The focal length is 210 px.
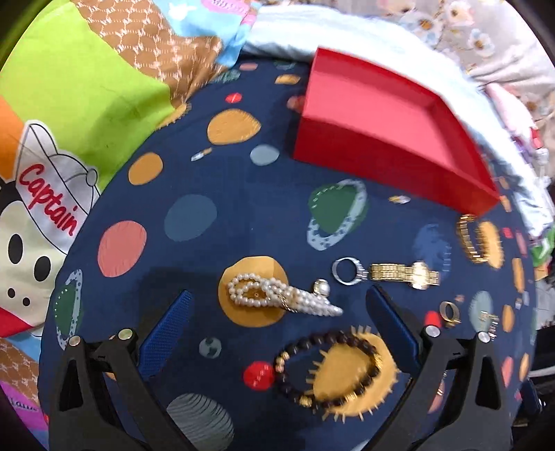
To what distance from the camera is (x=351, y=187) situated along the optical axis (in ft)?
0.549

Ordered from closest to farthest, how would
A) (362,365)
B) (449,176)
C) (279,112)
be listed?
1. (362,365)
2. (449,176)
3. (279,112)

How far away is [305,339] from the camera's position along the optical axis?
0.381 ft

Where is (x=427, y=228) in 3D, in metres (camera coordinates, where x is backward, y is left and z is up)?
(-0.158, -0.135, -0.003)

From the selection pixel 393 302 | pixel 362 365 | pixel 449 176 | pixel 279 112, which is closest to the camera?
pixel 393 302

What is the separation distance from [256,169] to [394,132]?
0.188 metres

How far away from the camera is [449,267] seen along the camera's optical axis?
14.6 cm

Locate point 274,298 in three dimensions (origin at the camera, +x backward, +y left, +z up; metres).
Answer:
(-0.121, 0.001, -0.043)

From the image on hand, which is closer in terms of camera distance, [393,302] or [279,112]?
[393,302]

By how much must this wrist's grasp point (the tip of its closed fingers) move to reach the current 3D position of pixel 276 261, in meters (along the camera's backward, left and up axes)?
(-0.007, 0.000, 0.011)

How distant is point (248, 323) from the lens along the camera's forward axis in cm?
11.8

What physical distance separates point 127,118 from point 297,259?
0.209m

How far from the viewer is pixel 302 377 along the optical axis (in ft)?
0.345

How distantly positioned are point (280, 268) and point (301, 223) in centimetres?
3.6

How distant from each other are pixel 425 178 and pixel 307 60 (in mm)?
285

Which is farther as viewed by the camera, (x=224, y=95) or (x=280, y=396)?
(x=224, y=95)

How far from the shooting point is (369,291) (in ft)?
0.351

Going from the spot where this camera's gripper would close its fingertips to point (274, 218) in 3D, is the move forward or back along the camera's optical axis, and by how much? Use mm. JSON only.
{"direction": "forward", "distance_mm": 21}

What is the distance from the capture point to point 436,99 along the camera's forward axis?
249 mm

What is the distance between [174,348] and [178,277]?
47 mm

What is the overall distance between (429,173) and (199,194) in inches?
7.58

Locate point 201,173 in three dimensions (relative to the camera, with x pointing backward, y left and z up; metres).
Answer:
(-0.165, 0.063, 0.043)

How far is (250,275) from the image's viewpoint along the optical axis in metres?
0.130

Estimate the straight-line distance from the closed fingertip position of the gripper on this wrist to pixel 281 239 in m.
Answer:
0.029

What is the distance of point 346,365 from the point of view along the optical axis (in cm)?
11.0

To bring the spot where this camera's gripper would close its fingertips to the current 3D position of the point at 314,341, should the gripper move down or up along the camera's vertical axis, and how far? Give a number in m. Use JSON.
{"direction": "down", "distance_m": 0.037}

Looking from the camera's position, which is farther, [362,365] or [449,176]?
[449,176]
